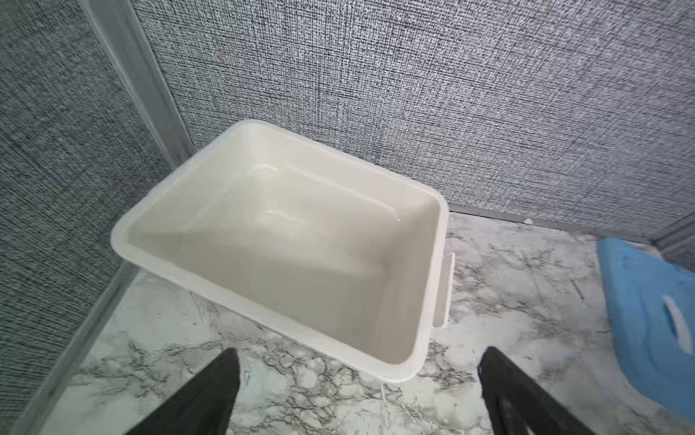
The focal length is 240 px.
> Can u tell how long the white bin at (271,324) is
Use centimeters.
35.5 centimeters
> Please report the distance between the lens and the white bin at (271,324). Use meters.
0.214 meters
